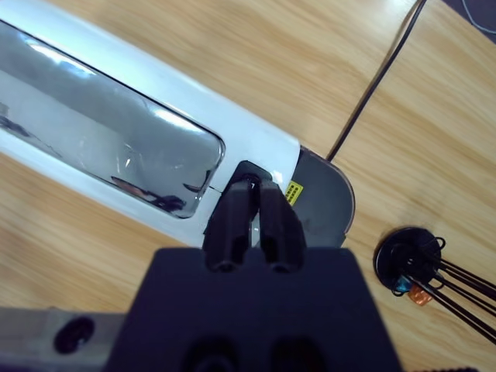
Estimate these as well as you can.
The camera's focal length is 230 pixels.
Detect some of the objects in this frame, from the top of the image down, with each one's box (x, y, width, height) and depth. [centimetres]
white toaster: [0, 0, 354, 246], 11.5 cm
black round stand: [374, 227, 71, 66], 36.0 cm

